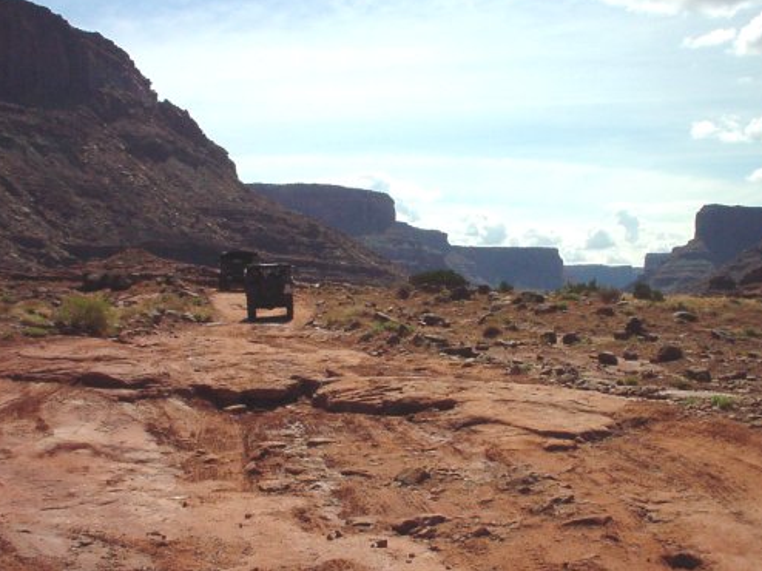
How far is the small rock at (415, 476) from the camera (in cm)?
819.5
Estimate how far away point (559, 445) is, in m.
8.914
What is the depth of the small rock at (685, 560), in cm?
644.5
